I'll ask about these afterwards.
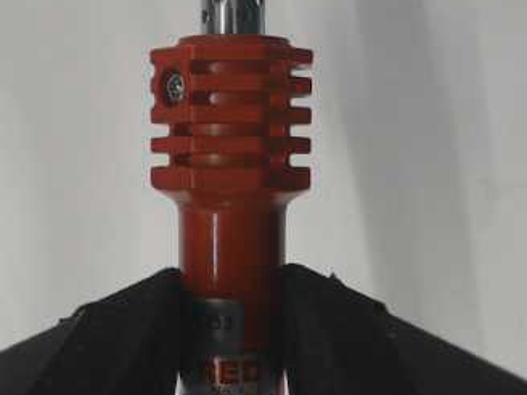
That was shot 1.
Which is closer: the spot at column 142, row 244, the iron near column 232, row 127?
iron near column 232, row 127
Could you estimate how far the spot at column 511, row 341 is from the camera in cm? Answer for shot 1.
22.8
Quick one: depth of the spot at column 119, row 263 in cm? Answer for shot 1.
21.8
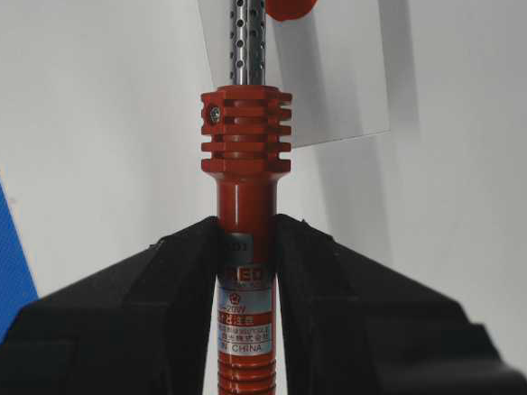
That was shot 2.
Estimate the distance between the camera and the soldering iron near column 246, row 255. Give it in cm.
15.4
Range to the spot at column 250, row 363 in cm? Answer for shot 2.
15.3
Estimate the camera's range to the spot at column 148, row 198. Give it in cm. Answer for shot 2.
21.5
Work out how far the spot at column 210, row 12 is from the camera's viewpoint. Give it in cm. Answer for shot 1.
15.8
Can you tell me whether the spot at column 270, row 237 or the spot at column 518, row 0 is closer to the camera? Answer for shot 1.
spot at column 270, row 237
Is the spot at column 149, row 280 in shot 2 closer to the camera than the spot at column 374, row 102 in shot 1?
yes
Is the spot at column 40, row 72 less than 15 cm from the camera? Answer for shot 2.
no
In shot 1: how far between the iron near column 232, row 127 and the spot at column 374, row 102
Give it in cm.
6.7
